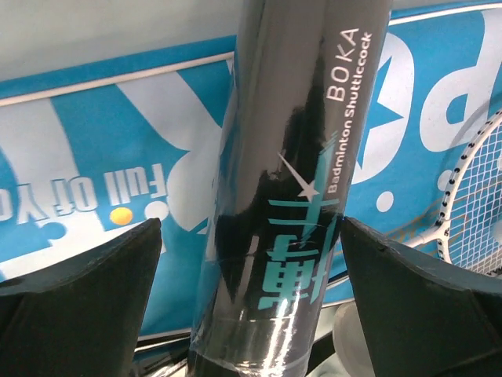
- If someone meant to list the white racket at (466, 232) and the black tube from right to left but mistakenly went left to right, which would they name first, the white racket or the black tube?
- the black tube
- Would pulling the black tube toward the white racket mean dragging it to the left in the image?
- no
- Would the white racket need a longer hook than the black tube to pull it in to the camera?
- yes
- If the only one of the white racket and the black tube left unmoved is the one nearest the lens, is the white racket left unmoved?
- no
